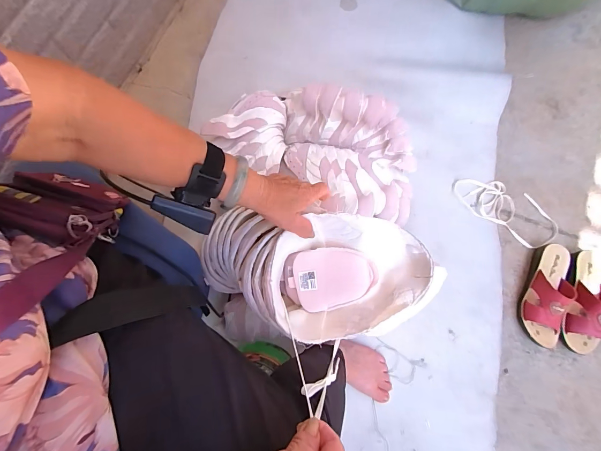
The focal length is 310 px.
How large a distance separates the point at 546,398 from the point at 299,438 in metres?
0.71

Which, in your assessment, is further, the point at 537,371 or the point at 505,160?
the point at 505,160

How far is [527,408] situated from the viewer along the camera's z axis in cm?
66.5

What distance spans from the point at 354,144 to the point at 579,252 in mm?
594

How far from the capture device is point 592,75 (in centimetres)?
84.1

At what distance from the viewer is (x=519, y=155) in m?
0.80

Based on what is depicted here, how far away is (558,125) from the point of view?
81.5cm

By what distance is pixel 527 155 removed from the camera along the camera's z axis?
31.42 inches

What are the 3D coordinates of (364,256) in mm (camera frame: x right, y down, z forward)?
(82, 39, 395)

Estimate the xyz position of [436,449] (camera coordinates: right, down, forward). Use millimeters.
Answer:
(285, 468, 649)

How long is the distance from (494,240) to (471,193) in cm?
12.2

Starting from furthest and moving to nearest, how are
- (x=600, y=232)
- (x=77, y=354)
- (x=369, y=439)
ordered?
1. (x=600, y=232)
2. (x=369, y=439)
3. (x=77, y=354)

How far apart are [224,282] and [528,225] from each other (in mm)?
719

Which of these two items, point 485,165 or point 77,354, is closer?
point 77,354

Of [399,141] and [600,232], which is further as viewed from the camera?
[600,232]

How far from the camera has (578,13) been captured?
0.88m

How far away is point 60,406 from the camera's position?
0.756 feet

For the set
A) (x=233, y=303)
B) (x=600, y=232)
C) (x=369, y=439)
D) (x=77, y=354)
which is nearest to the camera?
(x=77, y=354)

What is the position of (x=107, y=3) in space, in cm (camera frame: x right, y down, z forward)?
(-40.9, -47.0, 65.7)

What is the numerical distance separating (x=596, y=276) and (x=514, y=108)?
457mm

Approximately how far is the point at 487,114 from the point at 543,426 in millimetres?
720

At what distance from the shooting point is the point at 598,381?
67.1cm

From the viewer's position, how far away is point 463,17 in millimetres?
840
